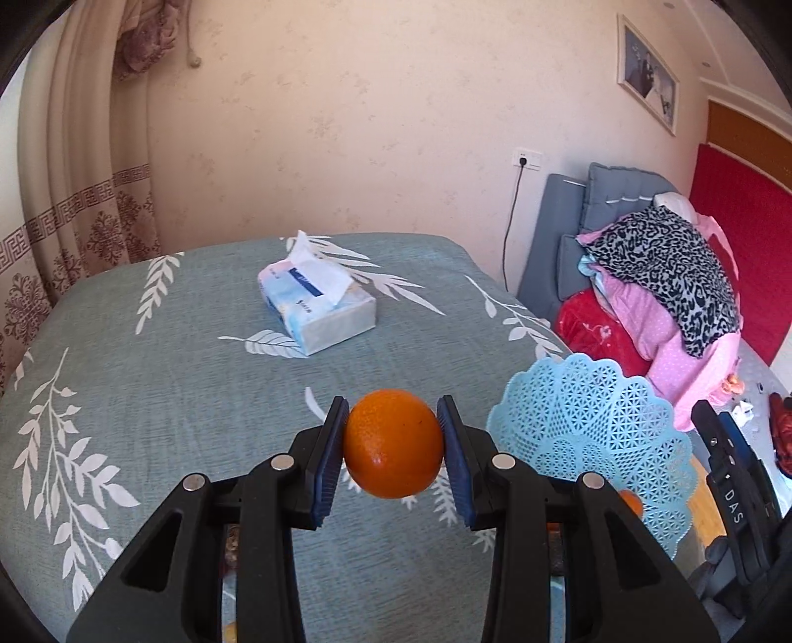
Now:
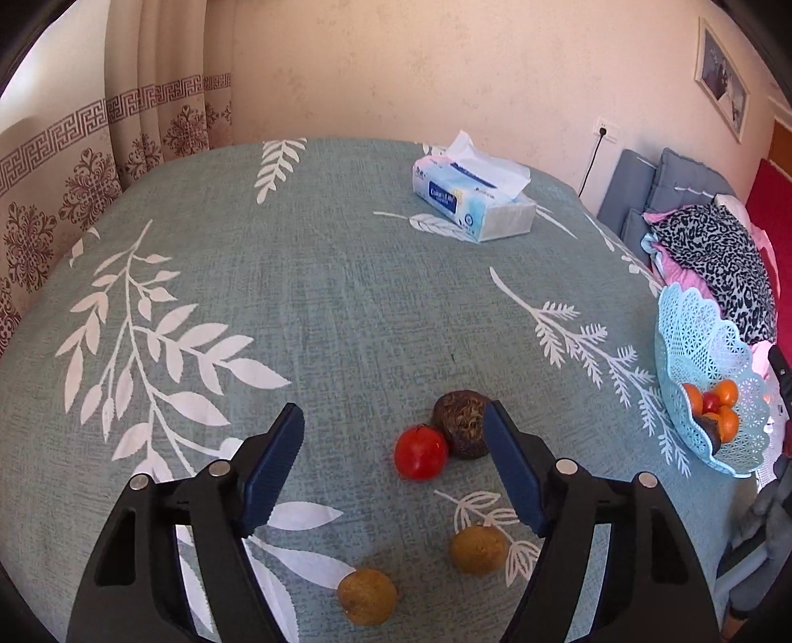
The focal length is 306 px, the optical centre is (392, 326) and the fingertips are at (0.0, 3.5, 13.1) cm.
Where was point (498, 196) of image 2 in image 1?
[317, 307]
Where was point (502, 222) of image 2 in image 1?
[329, 331]
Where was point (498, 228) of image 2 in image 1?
[326, 338]
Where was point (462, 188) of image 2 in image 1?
[287, 302]
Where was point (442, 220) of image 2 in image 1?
[280, 335]
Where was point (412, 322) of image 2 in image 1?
[221, 456]
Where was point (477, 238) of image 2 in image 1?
[305, 353]
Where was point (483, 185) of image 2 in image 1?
[310, 294]
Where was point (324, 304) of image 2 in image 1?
[162, 441]
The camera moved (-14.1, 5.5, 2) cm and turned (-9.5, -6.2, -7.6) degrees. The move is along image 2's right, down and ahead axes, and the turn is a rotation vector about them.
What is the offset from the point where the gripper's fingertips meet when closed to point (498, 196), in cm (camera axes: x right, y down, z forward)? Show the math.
In image 1: (317, 307)
Lens distortion: too large to triangulate
Depth ~ 27.2 cm
Right of the camera ~ 10.6 cm
Down from the camera ~ -13.0 cm
Offset = (right, down, depth) - fingertips = (10.6, -13.0, 27.2) - (0.0, 3.5, 13.1) = (10.6, -16.5, 14.1) cm
Between the fingers? no
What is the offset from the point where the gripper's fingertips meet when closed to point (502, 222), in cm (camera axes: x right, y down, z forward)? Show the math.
In image 1: (329, 331)
Lens distortion: too large to triangulate
Depth ~ 28.8 cm
Right of the camera ~ 11.4 cm
Down from the camera ~ -10.8 cm
Offset = (right, down, depth) - fingertips = (11.4, -10.8, 28.8) - (0.0, 3.5, 13.1) = (11.4, -14.3, 15.7) cm
Between the fingers? no
